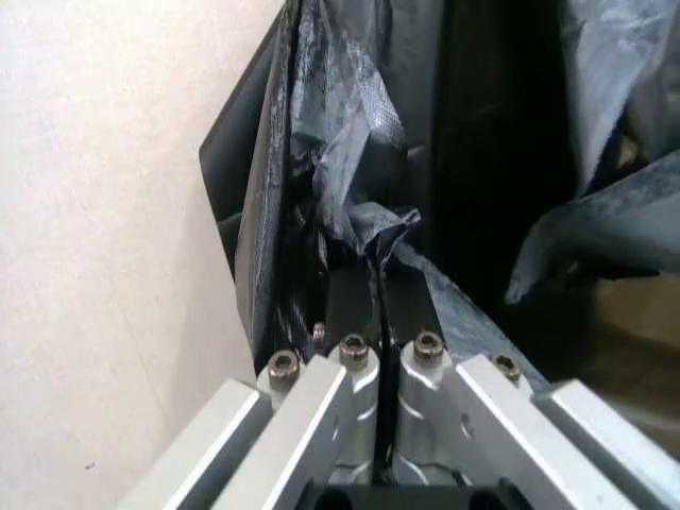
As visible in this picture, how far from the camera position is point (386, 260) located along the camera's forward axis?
0.406 feet

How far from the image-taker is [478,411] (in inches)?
2.89

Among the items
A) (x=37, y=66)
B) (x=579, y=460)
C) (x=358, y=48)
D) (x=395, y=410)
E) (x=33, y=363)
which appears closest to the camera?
(x=579, y=460)

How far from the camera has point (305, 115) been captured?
127 mm

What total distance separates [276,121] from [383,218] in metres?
0.046

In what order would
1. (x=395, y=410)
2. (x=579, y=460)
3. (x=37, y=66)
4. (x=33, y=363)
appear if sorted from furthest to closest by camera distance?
(x=33, y=363) → (x=37, y=66) → (x=395, y=410) → (x=579, y=460)

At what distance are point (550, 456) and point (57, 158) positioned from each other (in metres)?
0.237

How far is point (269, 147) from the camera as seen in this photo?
124 millimetres

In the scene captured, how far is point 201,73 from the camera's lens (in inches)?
7.52

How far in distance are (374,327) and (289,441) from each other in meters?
0.042

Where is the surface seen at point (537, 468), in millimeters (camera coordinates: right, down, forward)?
(35, 28, 60)

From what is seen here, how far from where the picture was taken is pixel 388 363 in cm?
9.9

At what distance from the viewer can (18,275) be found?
197mm

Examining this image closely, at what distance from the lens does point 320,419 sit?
0.071 meters

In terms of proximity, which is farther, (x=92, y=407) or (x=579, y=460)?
(x=92, y=407)

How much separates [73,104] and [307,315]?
157 millimetres

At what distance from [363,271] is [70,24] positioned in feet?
0.573

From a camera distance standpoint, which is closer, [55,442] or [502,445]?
[502,445]

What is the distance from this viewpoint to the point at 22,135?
17.7 cm

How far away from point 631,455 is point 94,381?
27.7cm

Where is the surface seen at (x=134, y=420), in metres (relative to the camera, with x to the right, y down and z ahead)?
(-0.148, 0.090, 0.247)

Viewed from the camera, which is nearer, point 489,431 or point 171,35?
point 489,431

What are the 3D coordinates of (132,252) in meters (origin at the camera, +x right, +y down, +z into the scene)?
(-0.127, -0.002, 0.210)
